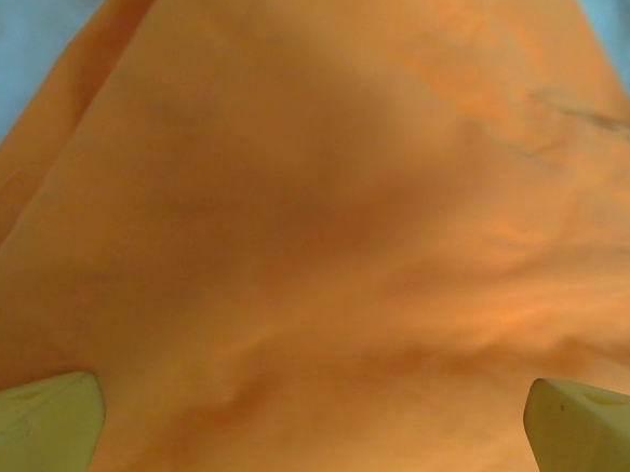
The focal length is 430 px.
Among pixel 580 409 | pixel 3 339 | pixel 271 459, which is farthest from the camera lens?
pixel 271 459

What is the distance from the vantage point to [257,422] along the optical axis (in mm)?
123

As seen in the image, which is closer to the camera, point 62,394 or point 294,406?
point 62,394

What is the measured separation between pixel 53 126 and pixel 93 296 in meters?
0.044

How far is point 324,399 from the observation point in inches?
5.18

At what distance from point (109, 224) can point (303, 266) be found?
5.5cm

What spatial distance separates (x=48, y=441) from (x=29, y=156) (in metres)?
0.068

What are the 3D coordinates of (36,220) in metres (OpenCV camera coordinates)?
(-0.070, -0.004, 0.105)

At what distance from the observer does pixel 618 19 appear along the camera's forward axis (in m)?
0.272

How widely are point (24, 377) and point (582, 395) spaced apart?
0.123 meters

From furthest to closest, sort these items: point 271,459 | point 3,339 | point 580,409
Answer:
point 271,459
point 3,339
point 580,409

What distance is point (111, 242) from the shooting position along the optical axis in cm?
11.3

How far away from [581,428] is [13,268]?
0.128 meters

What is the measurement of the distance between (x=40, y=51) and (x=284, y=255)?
86 mm

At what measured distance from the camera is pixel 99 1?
119 millimetres

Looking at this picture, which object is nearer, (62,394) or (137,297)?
(62,394)

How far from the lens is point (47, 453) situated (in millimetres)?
76

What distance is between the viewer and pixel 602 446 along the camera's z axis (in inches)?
2.81

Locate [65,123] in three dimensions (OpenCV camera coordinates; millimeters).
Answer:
(-64, -29, 107)

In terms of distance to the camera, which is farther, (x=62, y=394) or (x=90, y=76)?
(x=90, y=76)

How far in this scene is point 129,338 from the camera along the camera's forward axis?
0.111 meters

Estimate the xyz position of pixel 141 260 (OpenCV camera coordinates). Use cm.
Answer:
(-4.8, 0.7, 11.5)

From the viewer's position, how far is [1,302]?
100mm
